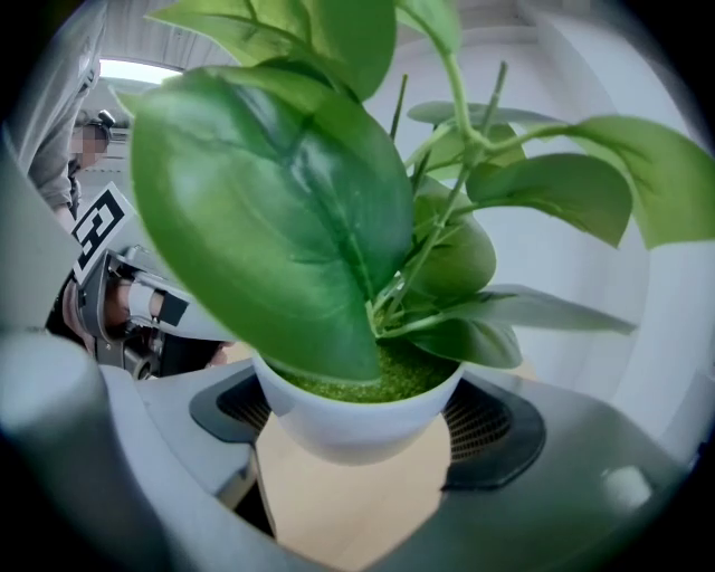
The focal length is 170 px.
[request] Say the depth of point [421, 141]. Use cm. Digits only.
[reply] 68
